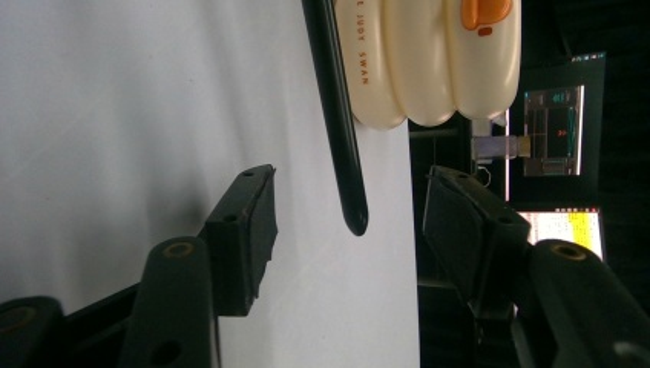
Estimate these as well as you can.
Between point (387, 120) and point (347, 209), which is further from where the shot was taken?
point (387, 120)
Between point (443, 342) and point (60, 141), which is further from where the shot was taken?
point (443, 342)
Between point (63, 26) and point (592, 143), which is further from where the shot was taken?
point (592, 143)
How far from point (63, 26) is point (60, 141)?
around 2.4 centimetres
